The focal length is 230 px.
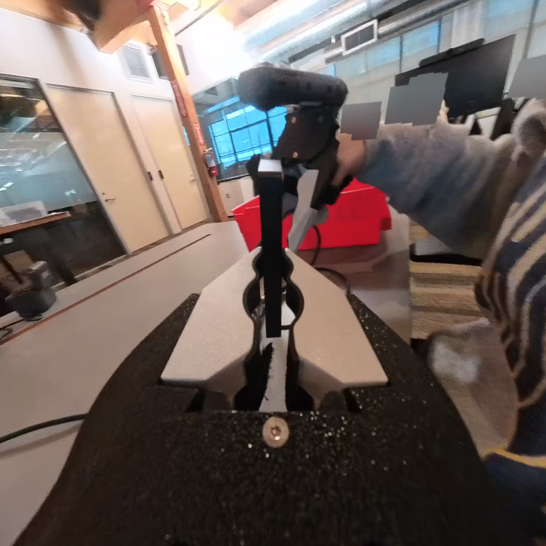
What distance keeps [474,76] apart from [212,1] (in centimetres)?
448.7

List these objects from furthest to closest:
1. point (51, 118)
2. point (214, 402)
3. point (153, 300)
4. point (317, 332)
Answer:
point (51, 118) → point (153, 300) → point (317, 332) → point (214, 402)

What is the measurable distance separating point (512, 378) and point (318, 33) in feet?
19.725

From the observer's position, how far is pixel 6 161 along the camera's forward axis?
8.932 ft

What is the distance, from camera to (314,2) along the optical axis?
345.3 centimetres

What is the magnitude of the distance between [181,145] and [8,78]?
244.1 centimetres

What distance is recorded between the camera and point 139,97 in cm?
400.7

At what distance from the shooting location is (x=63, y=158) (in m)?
3.173

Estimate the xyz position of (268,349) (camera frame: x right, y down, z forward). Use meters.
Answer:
(-0.004, 0.080, 0.240)

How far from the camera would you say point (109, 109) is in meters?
3.627

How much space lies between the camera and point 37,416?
0.225 metres

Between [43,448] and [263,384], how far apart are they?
7.49 inches

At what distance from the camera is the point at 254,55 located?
4.566m

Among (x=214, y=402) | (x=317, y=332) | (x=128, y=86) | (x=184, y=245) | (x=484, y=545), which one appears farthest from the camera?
(x=128, y=86)

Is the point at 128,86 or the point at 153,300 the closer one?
the point at 153,300

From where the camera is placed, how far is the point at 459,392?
19.8cm

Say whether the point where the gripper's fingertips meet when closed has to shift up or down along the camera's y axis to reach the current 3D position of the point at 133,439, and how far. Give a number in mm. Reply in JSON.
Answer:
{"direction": "down", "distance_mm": 53}

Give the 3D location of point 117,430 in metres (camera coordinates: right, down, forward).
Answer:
(-0.036, 0.036, 0.053)

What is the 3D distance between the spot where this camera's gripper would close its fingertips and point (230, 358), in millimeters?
93

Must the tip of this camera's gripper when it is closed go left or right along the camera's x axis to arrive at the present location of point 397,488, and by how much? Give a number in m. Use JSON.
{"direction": "right", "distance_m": 0.023}

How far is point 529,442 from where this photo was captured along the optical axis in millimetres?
140

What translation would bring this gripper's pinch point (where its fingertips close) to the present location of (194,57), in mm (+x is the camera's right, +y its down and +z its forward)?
(-1448, -3948, 4052)

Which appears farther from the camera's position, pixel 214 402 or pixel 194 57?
pixel 194 57

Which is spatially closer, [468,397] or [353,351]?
[353,351]

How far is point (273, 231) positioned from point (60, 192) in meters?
4.366

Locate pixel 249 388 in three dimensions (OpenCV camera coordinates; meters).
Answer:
(-0.020, 0.099, 0.196)

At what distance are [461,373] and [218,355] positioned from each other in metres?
0.250
